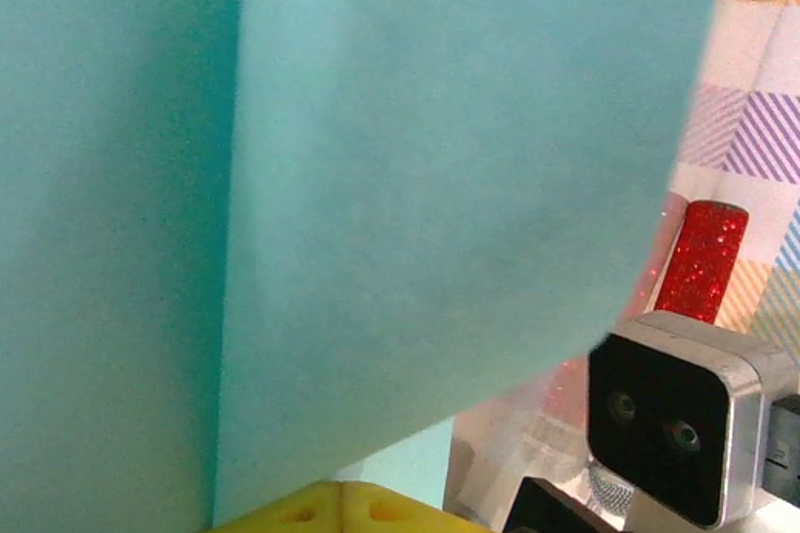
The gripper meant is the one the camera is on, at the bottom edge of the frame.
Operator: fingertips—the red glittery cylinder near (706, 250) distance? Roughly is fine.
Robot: 42 centimetres
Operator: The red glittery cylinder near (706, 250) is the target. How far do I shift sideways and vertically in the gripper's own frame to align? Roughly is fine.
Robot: right 26 centimetres; down 9 centimetres
